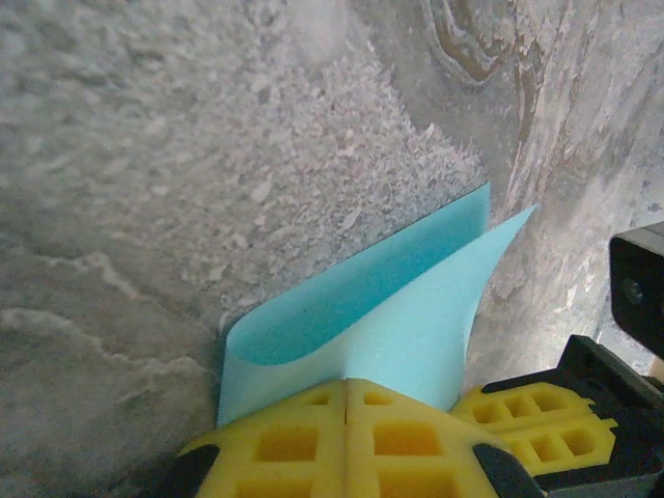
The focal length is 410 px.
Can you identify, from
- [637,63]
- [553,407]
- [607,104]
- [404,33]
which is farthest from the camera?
[637,63]

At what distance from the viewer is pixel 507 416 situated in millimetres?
149

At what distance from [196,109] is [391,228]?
5.2cm

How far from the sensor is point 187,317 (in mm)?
58

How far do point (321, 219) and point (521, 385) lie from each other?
134mm

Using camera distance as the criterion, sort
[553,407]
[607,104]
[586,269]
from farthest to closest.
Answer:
[586,269] > [607,104] > [553,407]

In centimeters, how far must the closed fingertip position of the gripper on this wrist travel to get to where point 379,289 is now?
2.7

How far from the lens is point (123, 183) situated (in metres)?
0.046

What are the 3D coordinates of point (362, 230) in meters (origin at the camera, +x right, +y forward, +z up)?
(0.005, 0.083, 0.004)

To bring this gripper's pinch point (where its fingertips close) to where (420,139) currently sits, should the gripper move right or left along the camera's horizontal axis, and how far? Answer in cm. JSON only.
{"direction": "right", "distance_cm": 1.7}

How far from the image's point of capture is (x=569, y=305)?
30.7cm

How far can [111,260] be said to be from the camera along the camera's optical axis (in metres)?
0.048

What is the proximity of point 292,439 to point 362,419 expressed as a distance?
0.042 ft

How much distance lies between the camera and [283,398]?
8.0cm

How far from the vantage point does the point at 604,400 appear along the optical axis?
0.150 m

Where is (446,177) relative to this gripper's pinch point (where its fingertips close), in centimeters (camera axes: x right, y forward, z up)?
(2.6, 1.0, 5.3)

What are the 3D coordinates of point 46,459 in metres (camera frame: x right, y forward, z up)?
(-0.035, 0.049, -0.025)

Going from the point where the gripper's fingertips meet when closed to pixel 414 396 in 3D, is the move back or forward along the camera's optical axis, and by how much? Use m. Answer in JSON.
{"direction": "forward", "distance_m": 0.036}

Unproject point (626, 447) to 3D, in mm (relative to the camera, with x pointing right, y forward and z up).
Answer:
(92, 129, -63)

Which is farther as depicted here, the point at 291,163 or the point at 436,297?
the point at 436,297

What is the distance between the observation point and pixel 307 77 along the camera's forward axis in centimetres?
6.1

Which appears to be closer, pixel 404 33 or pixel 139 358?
pixel 139 358

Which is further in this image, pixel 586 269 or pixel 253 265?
pixel 586 269

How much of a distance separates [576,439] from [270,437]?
121 mm

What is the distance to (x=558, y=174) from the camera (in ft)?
0.588

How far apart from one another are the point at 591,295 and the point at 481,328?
29.5 centimetres

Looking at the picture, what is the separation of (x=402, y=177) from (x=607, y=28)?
5.93 inches
